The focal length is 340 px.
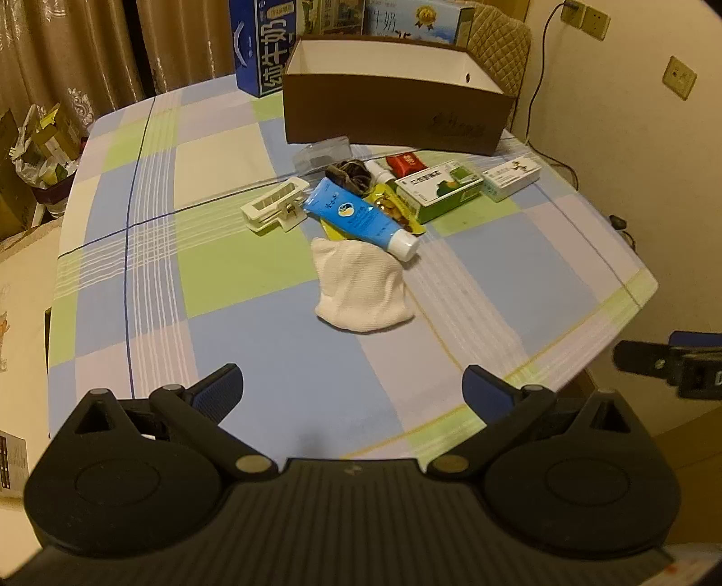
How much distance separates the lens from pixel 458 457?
62 mm

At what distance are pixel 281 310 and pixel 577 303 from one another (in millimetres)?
340

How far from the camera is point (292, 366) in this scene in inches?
11.30

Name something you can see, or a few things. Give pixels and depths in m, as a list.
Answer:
- white clip (275,210): 0.368 m
- brown open box (393,113): 0.442 m
- white carton (512,176): 0.431 m
- checked tablecloth (271,352): 0.294 m
- white cloth (361,284): 0.296 m
- red packet (406,163): 0.432 m

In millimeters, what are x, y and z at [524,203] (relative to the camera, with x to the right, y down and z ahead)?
(252, -122, 439)

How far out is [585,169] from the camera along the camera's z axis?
0.81 meters

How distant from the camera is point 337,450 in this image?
0.25 metres

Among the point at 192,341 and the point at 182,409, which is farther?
the point at 192,341

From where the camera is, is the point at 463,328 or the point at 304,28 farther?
the point at 304,28

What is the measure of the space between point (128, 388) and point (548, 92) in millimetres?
1261

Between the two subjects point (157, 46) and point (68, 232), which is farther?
point (157, 46)

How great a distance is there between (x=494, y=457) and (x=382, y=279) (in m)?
0.24

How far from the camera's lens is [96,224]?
375 millimetres

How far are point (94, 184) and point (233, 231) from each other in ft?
1.03

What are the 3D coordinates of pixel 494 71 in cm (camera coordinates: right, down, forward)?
(44.9, -68.1, 83.7)

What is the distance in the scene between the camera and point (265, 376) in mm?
280

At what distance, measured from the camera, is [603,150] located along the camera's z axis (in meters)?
0.72

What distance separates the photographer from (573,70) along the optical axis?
27.38 inches
